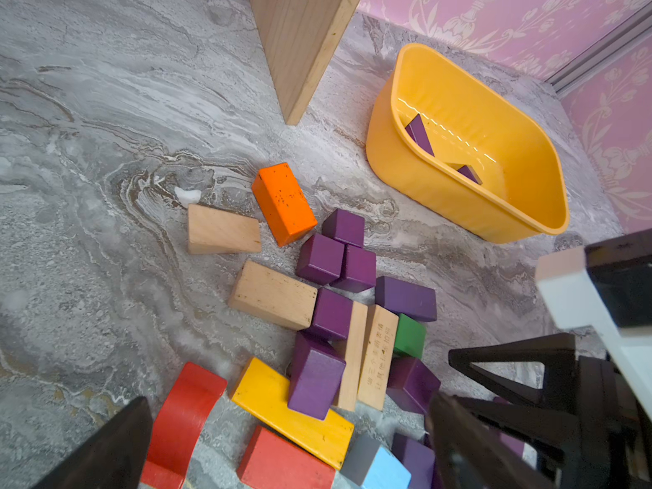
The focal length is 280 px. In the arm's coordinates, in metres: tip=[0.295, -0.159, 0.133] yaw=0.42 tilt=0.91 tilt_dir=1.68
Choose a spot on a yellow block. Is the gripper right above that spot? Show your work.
Yellow block: pixel (259, 393)
Where the gripper would land: (230, 387)
Error right in the picture ~ 0.019 m
Error up in the picture ~ -0.004 m
Picture right, in the arm's axes = (cos(yaw), sin(yaw)) = (cos(0.42), sin(0.42)) = (0.913, 0.408)
Picture up, in the arm's axes = (-sin(yaw), cos(yaw)) = (-0.408, 0.913)
Move = error right * picture right + error up * picture up = 0.019 * (0.913, 0.408) + (-0.004) * (-0.408, 0.913) = (0.019, 0.004) m
Target = tip + move = (0.295, -0.159) + (0.019, 0.004) = (0.314, -0.155) m
Length of the move = sqrt(0.019**2 + 0.004**2) = 0.019 m
Lined up (within 0.02 m)? 0.019 < 0.02, so yes
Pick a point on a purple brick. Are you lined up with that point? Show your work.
Purple brick: pixel (401, 297)
Where the gripper would land: (230, 387)
Error right in the picture ~ 0.152 m
Error up in the picture ~ 0.069 m
Picture right, in the arm's axes = (cos(yaw), sin(yaw)) = (cos(0.42), sin(0.42)) = (0.913, 0.408)
Picture up, in the arm's axes = (-sin(yaw), cos(yaw)) = (-0.408, 0.913)
Move = error right * picture right + error up * picture up = 0.152 * (0.913, 0.408) + 0.069 * (-0.408, 0.913) = (0.111, 0.125) m
Target = tip + move = (0.295, -0.159) + (0.111, 0.125) = (0.406, -0.034) m
Length of the move = sqrt(0.111**2 + 0.125**2) = 0.167 m
Lined up (within 0.02 m)? 0.167 >= 0.02, so no
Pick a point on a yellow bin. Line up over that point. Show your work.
Yellow bin: pixel (482, 133)
Where the gripper would land: (230, 387)
Error right in the picture ~ 0.316 m
Error up in the picture ~ 0.291 m
Picture right, in the arm's axes = (cos(yaw), sin(yaw)) = (cos(0.42), sin(0.42)) = (0.913, 0.408)
Picture up, in the arm's axes = (-sin(yaw), cos(yaw)) = (-0.408, 0.913)
Move = error right * picture right + error up * picture up = 0.316 * (0.913, 0.408) + 0.291 * (-0.408, 0.913) = (0.170, 0.395) m
Target = tip + move = (0.295, -0.159) + (0.170, 0.395) = (0.465, 0.236) m
Length of the move = sqrt(0.170**2 + 0.395**2) = 0.430 m
Lined up to begin with (within 0.02 m)? 0.430 >= 0.02, so no
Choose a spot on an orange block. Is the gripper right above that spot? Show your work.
Orange block: pixel (275, 187)
Where the gripper would land: (230, 387)
Error right in the picture ~ 0.022 m
Error up in the picture ~ 0.143 m
Picture right, in the arm's axes = (cos(yaw), sin(yaw)) = (cos(0.42), sin(0.42)) = (0.913, 0.408)
Picture up, in the arm's axes = (-sin(yaw), cos(yaw)) = (-0.408, 0.913)
Move = error right * picture right + error up * picture up = 0.022 * (0.913, 0.408) + 0.143 * (-0.408, 0.913) = (-0.038, 0.140) m
Target = tip + move = (0.295, -0.159) + (-0.038, 0.140) = (0.257, -0.019) m
Length of the move = sqrt((-0.038)**2 + 0.140**2) = 0.145 m
Lined up (within 0.02 m)? 0.145 >= 0.02, so no
